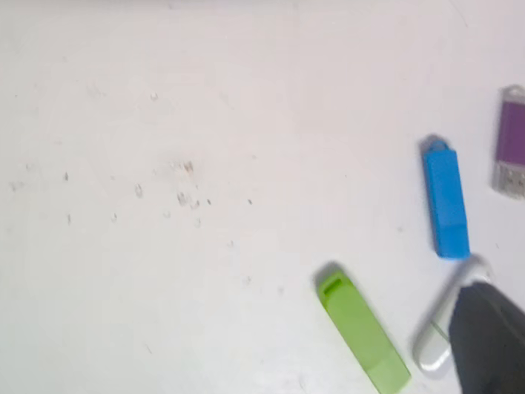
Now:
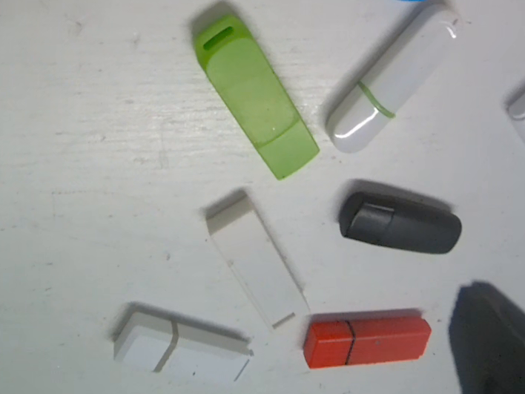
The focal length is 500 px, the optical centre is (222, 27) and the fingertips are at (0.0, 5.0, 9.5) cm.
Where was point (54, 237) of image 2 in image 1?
out of view
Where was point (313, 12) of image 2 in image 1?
[390, 268]
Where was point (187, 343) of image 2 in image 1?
out of view
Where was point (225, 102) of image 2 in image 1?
[341, 335]
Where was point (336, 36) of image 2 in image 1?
[409, 286]
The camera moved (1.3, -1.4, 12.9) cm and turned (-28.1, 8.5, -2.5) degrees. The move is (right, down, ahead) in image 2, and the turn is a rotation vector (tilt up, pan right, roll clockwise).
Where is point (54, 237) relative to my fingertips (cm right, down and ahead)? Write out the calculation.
Same point in image 1: out of view, so can't triangulate
Estimated depth: about 16.8 cm
Right of the camera: about -5.7 cm
Down from the camera: about 6.6 cm
Offset = (right, down, depth) - fingertips = (-5.7, 6.6, 16.8) - (0.0, 5.0, 9.5) = (-5.7, 1.6, 7.3) cm
Is that point where the fingertips would close? no
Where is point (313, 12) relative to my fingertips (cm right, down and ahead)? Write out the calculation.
Same point in image 1: (390, 268)
Lens distortion: small, but non-square pixels can throw off triangulation
Estimated depth: about 16.2 cm
Right of the camera = (x - centre x) * depth / focal length = (313 - 222) * 16.2 / 500 = 2.9 cm
Down from the camera = (y - centre y) * depth / focal length = (12 - 27) * 16.2 / 500 = -0.5 cm
Offset = (right, down, depth) - fingertips = (2.9, -0.5, 16.2) - (0.0, 5.0, 9.5) = (2.9, -5.5, 6.7) cm
Is that point where the fingertips would close? no
